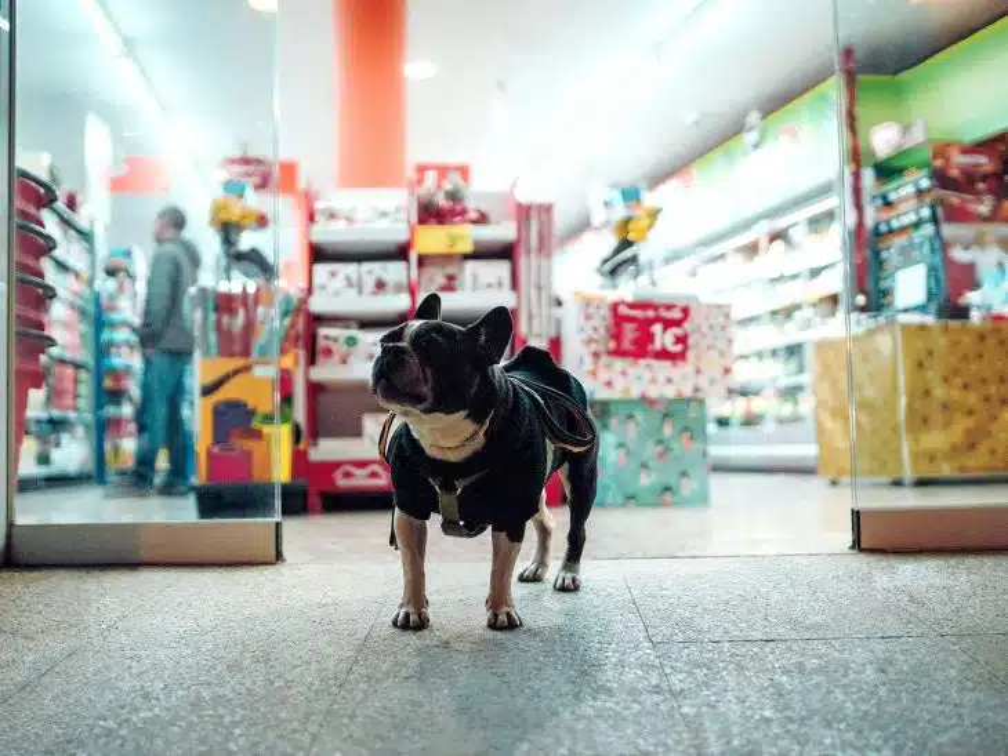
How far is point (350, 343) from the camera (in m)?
4.516
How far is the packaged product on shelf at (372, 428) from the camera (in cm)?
443.8
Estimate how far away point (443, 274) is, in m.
4.551
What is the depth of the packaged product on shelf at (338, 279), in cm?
453.5
